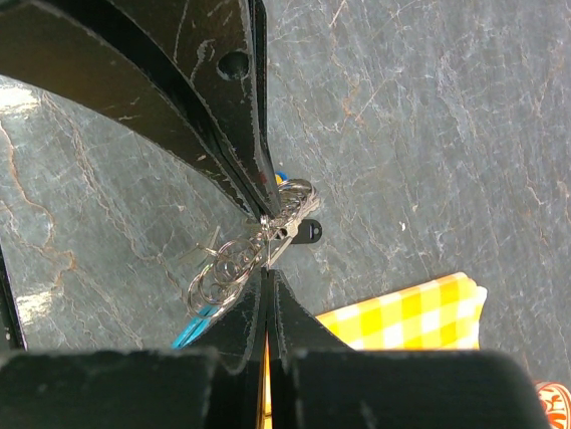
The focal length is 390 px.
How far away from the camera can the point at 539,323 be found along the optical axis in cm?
53.1

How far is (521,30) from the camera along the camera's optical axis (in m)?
0.496

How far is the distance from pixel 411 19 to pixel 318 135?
171 mm

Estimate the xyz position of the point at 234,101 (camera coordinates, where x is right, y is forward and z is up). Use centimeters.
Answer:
(-1.3, 10.1, 2.9)

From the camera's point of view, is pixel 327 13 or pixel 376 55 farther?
pixel 376 55

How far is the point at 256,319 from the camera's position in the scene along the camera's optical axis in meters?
0.096

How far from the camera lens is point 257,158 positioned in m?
0.124

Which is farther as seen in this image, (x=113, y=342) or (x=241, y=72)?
(x=113, y=342)

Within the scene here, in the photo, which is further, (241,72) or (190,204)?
(190,204)

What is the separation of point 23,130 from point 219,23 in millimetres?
246

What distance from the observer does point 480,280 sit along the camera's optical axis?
1.551ft

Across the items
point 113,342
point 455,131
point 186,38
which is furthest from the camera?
point 455,131

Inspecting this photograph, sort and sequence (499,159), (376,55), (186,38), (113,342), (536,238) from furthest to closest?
(536,238)
(499,159)
(376,55)
(113,342)
(186,38)

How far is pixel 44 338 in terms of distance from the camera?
26.5 centimetres

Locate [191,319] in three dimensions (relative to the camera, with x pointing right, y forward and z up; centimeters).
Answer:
(-7.5, 30.9, -8.4)

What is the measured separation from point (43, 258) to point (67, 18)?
0.251 meters

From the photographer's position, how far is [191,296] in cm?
31.0

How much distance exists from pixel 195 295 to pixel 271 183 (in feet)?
0.649

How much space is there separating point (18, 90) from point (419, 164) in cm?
36.4

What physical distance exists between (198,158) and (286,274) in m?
0.248

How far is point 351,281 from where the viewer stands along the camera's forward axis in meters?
0.386

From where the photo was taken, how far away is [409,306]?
1.337 feet

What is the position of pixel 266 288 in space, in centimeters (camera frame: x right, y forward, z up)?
(-0.6, 12.3, -2.3)
